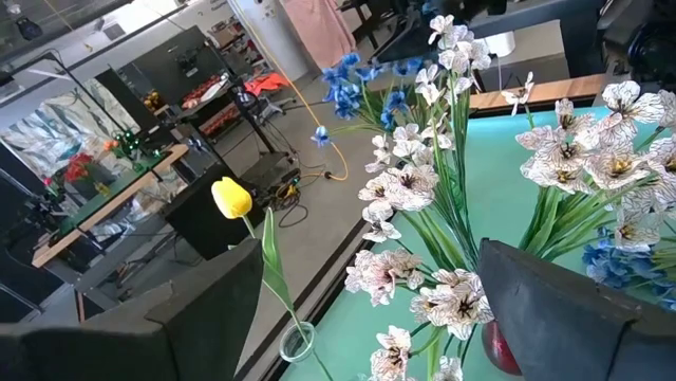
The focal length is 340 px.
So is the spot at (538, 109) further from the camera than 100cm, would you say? no
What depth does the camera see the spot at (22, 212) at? 2.728m
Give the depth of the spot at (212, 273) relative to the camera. 0.079m
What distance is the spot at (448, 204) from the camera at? 0.346m
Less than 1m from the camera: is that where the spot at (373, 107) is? yes
